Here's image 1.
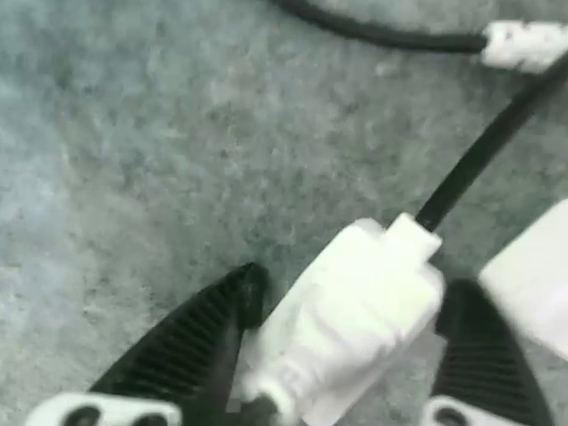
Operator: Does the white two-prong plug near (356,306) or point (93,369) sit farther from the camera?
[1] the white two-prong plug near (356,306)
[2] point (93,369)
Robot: [2]
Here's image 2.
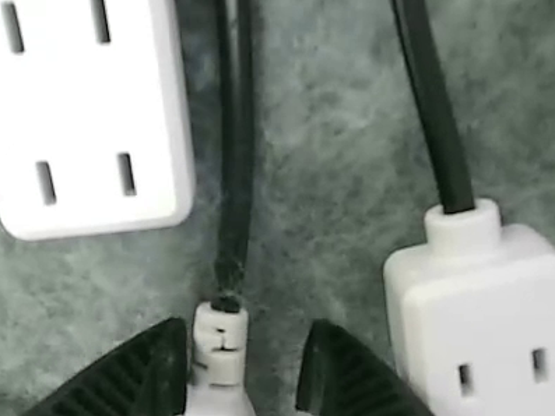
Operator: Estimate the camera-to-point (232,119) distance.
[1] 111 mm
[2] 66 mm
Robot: [1]
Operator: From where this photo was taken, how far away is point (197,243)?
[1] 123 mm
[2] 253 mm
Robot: [1]
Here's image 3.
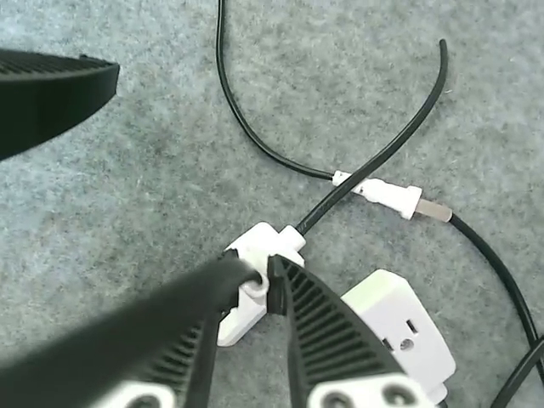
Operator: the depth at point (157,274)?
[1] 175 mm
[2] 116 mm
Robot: [1]
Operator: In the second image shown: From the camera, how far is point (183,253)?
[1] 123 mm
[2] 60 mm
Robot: [1]
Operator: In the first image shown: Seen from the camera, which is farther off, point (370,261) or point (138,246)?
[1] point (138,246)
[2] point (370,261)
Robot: [1]
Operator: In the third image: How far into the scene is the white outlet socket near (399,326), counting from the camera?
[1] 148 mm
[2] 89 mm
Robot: [1]
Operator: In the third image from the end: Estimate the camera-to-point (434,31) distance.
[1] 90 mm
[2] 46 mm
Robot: [1]
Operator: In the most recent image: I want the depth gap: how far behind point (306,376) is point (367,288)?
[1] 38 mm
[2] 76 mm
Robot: [2]
